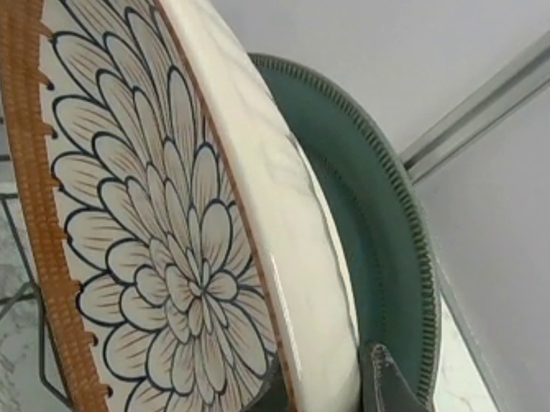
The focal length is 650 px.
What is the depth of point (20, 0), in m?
0.19
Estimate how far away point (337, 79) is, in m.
0.45
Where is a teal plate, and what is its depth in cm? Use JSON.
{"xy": [362, 176], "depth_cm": 24.9}
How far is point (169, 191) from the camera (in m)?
0.19
